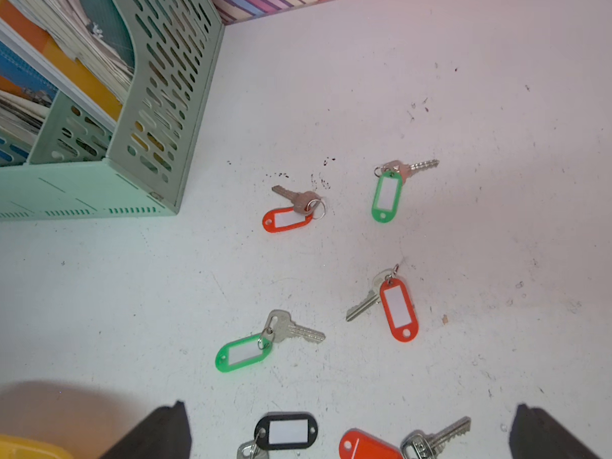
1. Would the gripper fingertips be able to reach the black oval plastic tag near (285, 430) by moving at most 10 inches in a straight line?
yep
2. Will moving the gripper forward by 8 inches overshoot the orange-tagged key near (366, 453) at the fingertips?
yep
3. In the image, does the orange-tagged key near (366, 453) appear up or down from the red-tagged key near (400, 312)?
down
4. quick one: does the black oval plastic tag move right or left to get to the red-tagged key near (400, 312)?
right
